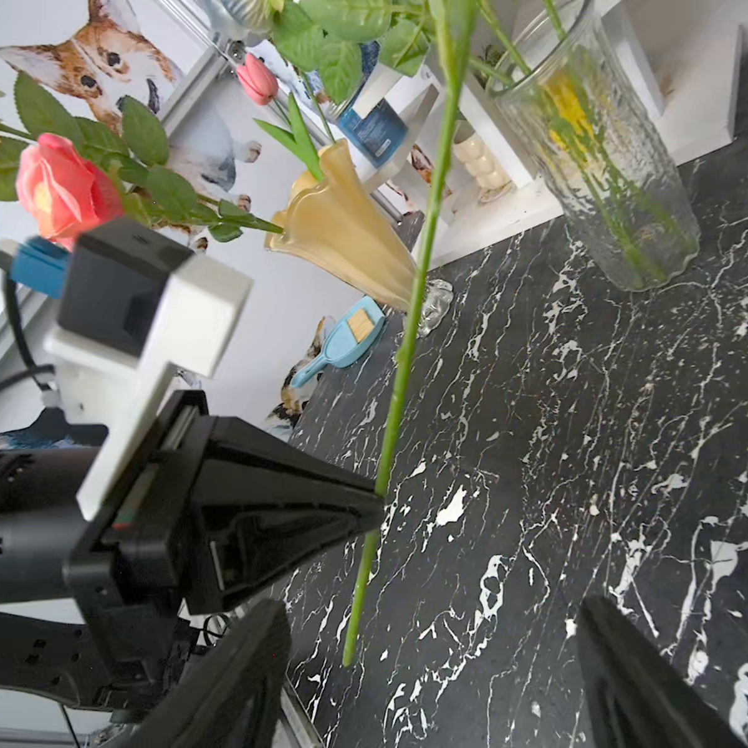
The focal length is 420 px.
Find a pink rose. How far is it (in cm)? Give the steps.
Position in the image: (67, 191)
Opposite edges: (28, 211), (95, 165)
Size in pixels = √((95 − 28)² + (211 − 165)²) = 81 px
True size ≈ 5.8 cm
Depth = focal length × true size / size in pixels = 420 × 5.8 / 81 = 30.1 cm
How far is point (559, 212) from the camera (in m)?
0.504
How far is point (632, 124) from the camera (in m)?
0.280
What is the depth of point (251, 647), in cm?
7.7
